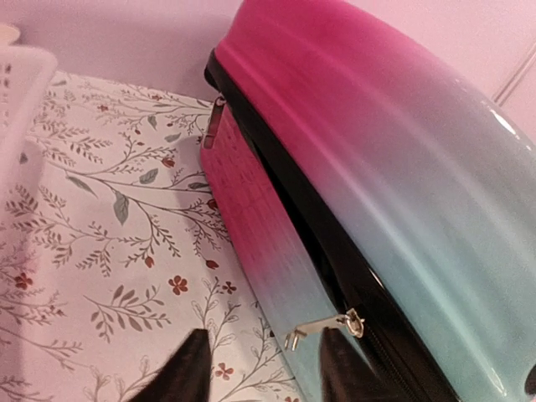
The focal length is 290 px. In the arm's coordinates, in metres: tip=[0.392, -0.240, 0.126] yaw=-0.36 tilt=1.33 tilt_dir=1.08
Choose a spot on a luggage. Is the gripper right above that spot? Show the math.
Luggage: pixel (373, 184)
Going straight down, the gripper lands at: (184, 386)
Error right in the image ~ 0.038 m
Error up in the image ~ 0.069 m
Image right, in the arm's axes = (cos(yaw), sin(yaw)) = (cos(-0.36), sin(-0.36)) = (0.936, -0.352)
Image up, in the arm's axes = (-sin(yaw), cos(yaw)) = (0.352, 0.936)
Move = error right * image right + error up * image up = 0.038 * (0.936, -0.352) + 0.069 * (0.352, 0.936) = (0.060, 0.051) m
New position = tip + move = (0.392, -0.240) + (0.060, 0.051) = (0.452, -0.189) m
Length of the move = sqrt(0.060**2 + 0.051**2) = 0.079 m
Lined up (within 0.02 m)? 0.079 >= 0.02, so no
